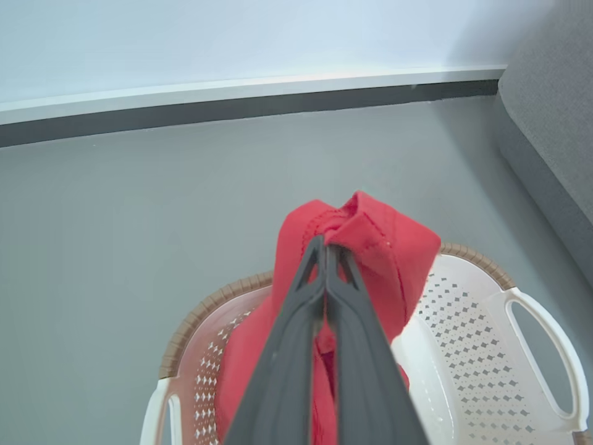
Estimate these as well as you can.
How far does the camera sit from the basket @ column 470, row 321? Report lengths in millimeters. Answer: approx. 292 millimeters
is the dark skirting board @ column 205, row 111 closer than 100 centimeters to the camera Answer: yes
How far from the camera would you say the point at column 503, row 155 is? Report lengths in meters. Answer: approx. 0.466 meters
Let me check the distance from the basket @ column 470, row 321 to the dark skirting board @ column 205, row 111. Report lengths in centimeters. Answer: approx. 47.8 centimeters
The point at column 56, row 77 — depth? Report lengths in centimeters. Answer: approx. 42.1 centimeters
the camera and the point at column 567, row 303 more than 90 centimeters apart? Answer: no
